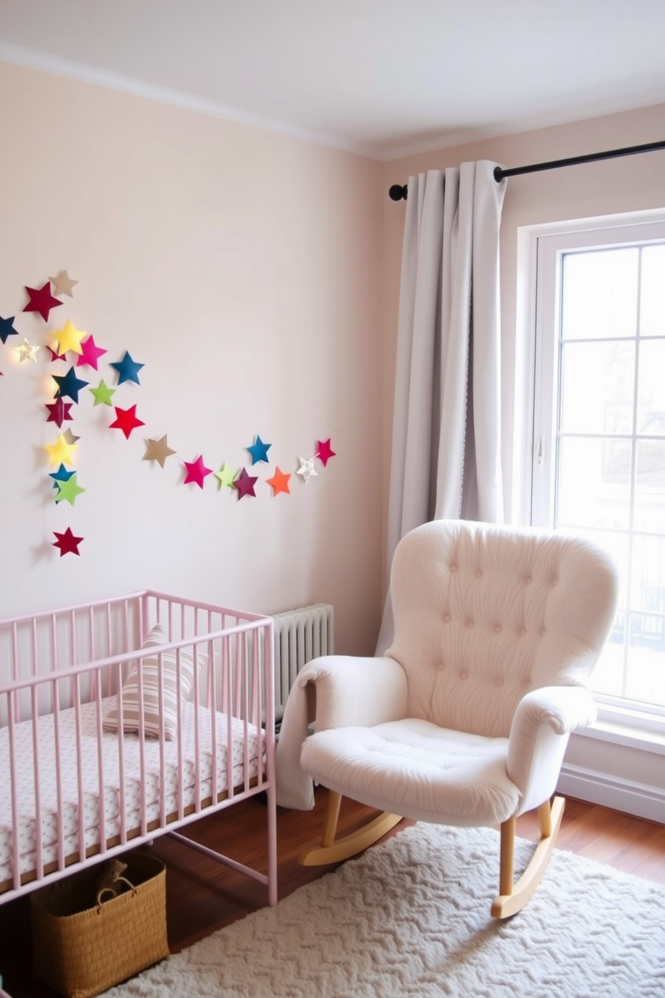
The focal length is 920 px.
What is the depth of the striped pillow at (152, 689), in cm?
239.8
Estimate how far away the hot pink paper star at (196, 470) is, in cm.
302.0
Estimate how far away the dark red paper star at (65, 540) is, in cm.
264.8
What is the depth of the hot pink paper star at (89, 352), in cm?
268.2
